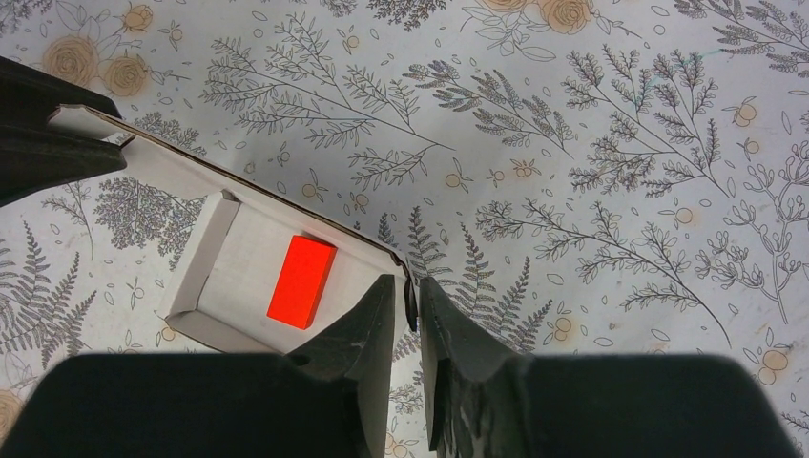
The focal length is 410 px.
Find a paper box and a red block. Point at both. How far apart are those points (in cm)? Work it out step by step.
Paper box: at (220, 288), depth ≈ 25.3 cm
Red block: at (310, 253), depth ≈ 23.8 cm
Gap across the image ≈ 6.3 cm
Depth gap = 25.3 - 23.8 = 1.5 cm
Distance = sqrt(gap across the image^2 + depth gap^2) = sqrt(6.3^2 + 1.5^2) = 6.5 cm
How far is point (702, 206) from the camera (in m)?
0.236
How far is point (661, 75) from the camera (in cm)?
24.0
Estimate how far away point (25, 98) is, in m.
0.135
